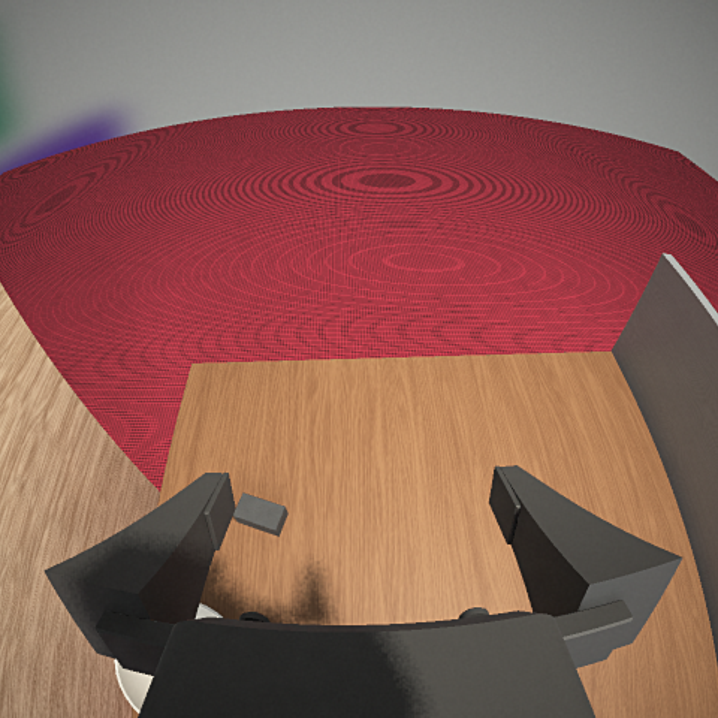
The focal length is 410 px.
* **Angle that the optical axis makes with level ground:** 49 degrees
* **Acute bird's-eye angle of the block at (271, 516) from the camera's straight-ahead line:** 74 degrees
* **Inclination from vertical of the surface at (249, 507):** 90 degrees
